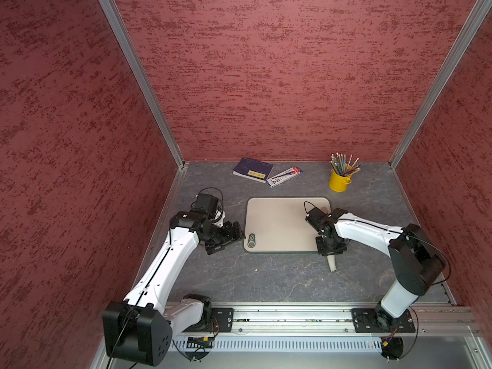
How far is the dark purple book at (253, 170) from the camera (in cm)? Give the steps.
Opposite edges: (236, 165), (270, 174)
Physical size ≈ 18.9 cm
Size in pixels = √((270 - 236)² + (174 - 165)²) = 35 px
Focal length ≈ 220 px
Distance = focal length · physical size / size in pixels = 220 · 18.9 / 35 = 118.8 cm
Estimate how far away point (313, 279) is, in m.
0.843
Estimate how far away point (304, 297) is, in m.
0.806
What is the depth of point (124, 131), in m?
0.816
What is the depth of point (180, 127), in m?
1.101
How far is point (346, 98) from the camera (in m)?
0.970
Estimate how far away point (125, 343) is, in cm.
40.7
